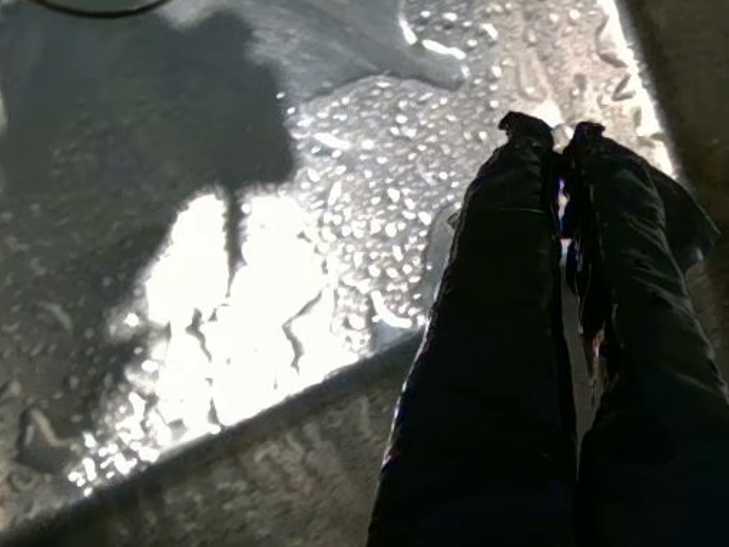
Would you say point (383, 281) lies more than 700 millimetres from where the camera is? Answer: No
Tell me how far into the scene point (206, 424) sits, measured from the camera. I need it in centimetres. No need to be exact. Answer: 48 centimetres
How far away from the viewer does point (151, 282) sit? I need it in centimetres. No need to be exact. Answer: 47 centimetres
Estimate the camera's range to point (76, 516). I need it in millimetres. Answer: 478 millimetres
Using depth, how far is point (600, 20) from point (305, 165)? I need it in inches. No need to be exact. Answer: 7 inches
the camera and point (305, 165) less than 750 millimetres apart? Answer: Yes
